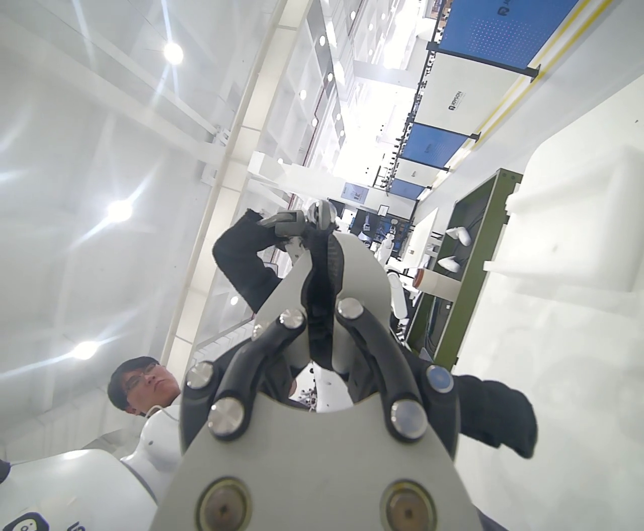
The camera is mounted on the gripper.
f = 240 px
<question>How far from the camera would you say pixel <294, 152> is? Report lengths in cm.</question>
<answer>about 622.2 cm</answer>
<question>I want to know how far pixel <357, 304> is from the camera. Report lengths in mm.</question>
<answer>about 88 mm</answer>
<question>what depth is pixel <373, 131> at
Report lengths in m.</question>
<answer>about 6.817 m</answer>
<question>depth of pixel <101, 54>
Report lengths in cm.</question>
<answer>about 257.9 cm</answer>
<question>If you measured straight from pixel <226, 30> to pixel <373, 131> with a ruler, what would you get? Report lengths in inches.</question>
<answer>about 168.1 in</answer>
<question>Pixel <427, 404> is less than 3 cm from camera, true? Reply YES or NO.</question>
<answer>NO</answer>
